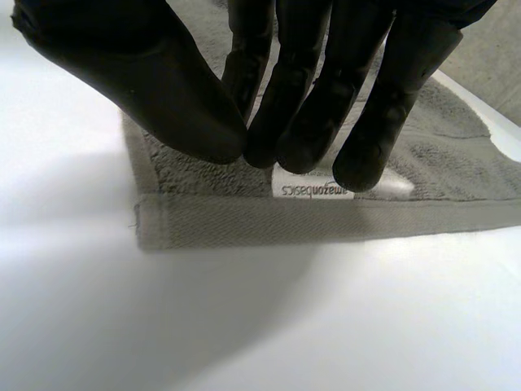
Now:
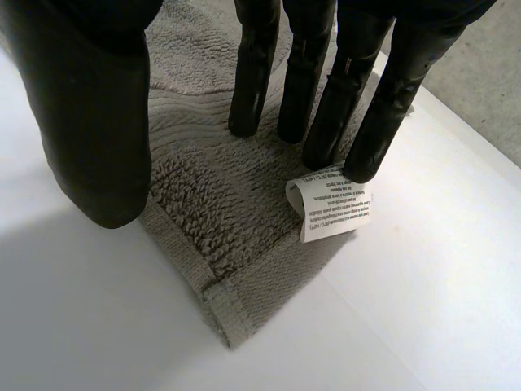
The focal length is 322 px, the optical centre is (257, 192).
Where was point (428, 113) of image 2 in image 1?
out of view
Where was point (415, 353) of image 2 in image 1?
out of view
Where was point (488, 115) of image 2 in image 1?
out of view
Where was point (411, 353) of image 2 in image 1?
out of view
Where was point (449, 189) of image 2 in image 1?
out of view
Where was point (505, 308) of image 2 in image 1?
out of view
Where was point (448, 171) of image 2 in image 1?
out of view
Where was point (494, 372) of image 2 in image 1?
out of view
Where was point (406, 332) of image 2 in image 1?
out of view
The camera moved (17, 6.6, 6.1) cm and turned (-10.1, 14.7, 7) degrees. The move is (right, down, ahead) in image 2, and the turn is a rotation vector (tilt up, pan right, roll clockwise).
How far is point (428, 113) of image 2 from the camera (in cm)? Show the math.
Same point in image 1: out of view, so can't triangulate
Depth ≈ 43.4 cm
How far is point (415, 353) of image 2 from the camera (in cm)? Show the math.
Same point in image 1: out of view, so can't triangulate
Depth ≈ 13.0 cm
